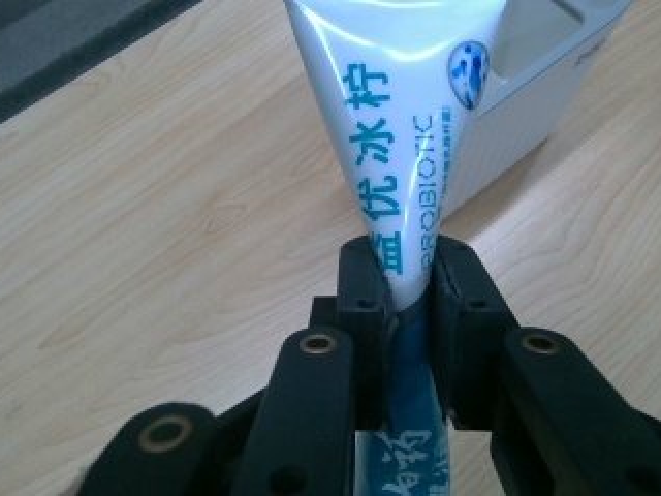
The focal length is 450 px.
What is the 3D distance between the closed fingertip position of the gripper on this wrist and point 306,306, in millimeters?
175

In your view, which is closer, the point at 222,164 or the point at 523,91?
the point at 523,91

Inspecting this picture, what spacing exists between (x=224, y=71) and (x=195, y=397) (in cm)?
24.5

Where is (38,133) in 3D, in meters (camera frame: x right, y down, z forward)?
(-0.223, -0.088, 0.353)

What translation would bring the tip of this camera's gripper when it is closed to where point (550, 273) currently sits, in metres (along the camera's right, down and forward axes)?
(0.121, 0.010, 0.160)

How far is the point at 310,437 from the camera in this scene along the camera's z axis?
0.054m

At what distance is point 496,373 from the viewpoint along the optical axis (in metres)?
0.076

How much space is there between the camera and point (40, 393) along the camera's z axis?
0.915 feet

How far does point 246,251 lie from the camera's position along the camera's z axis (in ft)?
0.981

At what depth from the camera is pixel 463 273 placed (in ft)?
0.282

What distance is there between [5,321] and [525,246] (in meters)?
0.339

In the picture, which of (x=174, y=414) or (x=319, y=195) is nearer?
(x=174, y=414)

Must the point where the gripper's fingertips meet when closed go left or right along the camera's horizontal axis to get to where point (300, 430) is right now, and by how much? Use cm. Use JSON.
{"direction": "left", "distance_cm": 2.1}

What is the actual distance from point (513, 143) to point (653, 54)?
0.176m

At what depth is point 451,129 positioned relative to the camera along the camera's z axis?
0.262 feet

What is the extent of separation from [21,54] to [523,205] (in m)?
1.385

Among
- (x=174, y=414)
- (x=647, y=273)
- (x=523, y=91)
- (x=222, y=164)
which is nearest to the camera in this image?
(x=174, y=414)

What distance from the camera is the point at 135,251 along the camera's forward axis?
30.8 centimetres

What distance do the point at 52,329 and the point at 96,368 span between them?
42 millimetres

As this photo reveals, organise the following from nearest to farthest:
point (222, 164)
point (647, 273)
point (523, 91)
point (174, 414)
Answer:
point (174, 414)
point (523, 91)
point (647, 273)
point (222, 164)

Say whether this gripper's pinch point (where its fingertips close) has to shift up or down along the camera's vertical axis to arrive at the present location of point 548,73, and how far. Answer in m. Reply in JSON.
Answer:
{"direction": "up", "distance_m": 0.087}

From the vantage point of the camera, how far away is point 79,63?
117.1cm

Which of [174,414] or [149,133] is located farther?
[149,133]

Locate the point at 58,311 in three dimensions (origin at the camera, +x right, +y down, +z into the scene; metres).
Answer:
(-0.175, 0.041, 0.298)

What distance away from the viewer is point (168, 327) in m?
0.285

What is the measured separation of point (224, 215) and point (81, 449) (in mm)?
162

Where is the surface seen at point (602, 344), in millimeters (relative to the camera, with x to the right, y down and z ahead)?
(160, 57, 253)
